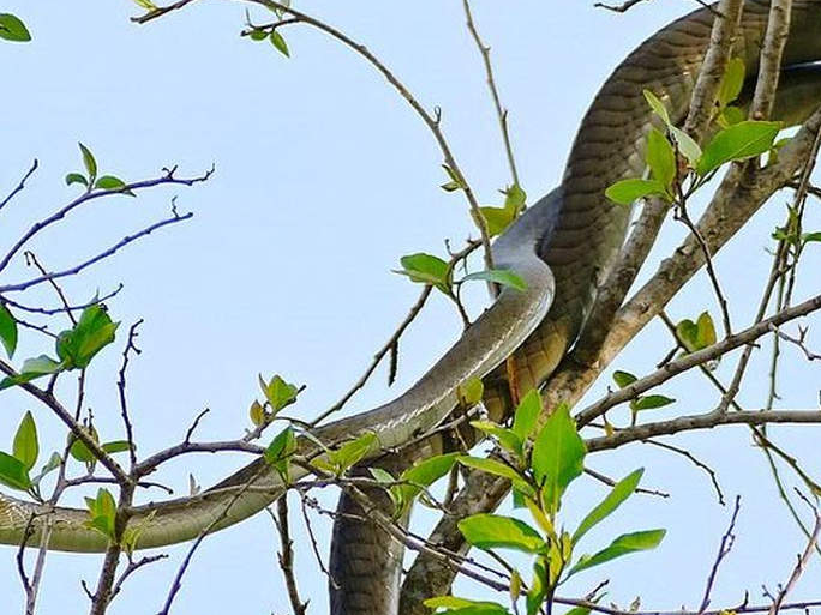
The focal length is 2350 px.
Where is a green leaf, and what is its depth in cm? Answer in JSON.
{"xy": [557, 456], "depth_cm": 84.2}
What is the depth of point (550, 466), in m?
0.84
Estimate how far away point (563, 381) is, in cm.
121.1
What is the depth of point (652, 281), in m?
1.18
